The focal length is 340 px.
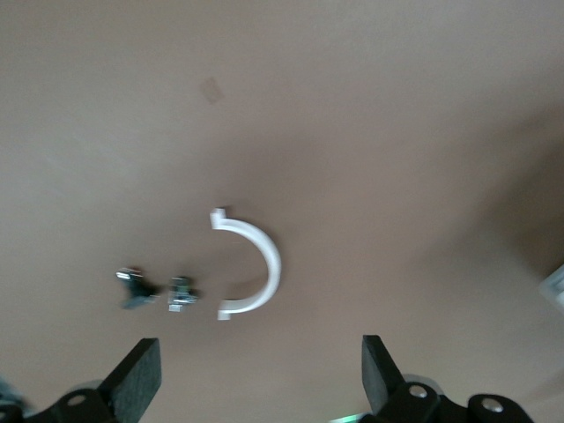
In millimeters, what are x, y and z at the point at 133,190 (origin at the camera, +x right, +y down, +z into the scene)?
(-228, -37, 513)

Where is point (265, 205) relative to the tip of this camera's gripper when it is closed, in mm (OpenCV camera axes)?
(-18, -76, 340)

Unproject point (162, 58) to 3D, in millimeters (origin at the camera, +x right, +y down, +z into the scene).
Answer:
(-157, -202, 436)

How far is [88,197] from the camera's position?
20.60 inches

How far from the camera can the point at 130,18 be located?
1.381 feet

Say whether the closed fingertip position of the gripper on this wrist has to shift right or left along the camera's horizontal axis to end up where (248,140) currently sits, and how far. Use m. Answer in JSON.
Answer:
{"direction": "left", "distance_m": 0.039}

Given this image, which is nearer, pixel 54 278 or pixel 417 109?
pixel 417 109

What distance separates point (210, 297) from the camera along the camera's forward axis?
1.897 ft

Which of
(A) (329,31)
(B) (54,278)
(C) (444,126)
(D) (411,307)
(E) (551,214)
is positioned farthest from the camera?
(B) (54,278)

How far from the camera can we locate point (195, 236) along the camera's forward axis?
1.754ft

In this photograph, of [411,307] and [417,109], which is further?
[411,307]

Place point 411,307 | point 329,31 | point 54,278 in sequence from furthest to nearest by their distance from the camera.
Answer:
point 54,278, point 411,307, point 329,31

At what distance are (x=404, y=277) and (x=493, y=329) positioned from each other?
18.1 cm

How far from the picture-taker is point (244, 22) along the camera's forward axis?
1.353 ft

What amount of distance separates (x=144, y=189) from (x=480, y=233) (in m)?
0.499

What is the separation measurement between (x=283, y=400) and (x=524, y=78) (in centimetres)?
65.2

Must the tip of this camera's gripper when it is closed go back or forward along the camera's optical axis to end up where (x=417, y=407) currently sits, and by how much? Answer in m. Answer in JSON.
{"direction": "back", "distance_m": 0.068}

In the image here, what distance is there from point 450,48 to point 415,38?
4.4cm

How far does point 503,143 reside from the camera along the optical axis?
1.447 feet

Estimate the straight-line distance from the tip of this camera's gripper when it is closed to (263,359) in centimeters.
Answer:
50.1

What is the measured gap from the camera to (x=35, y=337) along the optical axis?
0.648 metres

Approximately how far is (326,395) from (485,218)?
1.398 feet

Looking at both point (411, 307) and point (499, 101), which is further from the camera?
point (411, 307)

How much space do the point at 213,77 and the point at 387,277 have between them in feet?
1.261

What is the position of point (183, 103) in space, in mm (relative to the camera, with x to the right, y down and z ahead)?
(-135, -150, 456)

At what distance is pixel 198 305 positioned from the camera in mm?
586

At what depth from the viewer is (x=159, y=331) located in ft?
2.027
